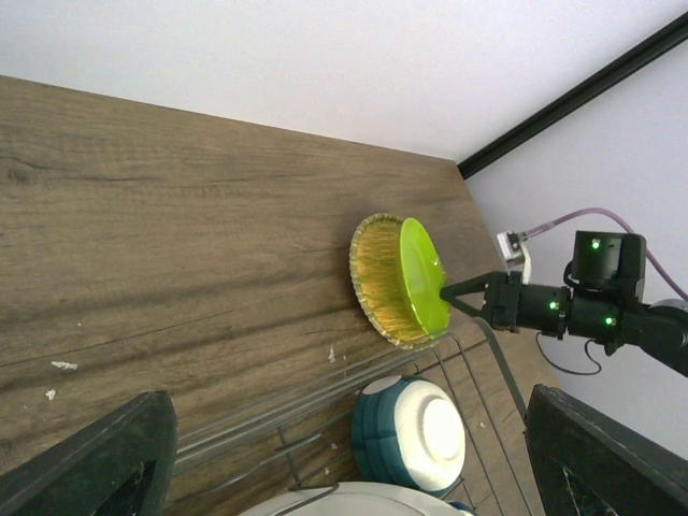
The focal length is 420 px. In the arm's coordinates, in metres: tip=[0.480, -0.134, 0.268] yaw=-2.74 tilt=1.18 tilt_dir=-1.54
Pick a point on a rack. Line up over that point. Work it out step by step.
Rack: at (290, 456)
Spot straight below the gripper: (80, 501)
Offset right in the picture ≈ 0.144 m
Offset up in the picture ≈ 0.041 m
Picture right, in the arm's axes = (cos(yaw), sin(yaw)) = (cos(-2.74), sin(-2.74)) = (-0.920, -0.391)
Picture up, in the arm's axes = (-sin(yaw), cos(yaw)) = (0.391, -0.920)
Move = offset right × picture right + offset up × picture up = 0.144 × (-0.920, -0.391) + 0.041 × (0.391, -0.920) = (-0.116, -0.094) m
Target = tip + move = (0.480, -0.134) + (-0.116, -0.094) = (0.364, -0.228) m
Length of the move = √((-0.116)² + (-0.094)²) = 0.149 m
Lined up before moving (within 0.02 m)? 0.149 ≥ 0.02, so no
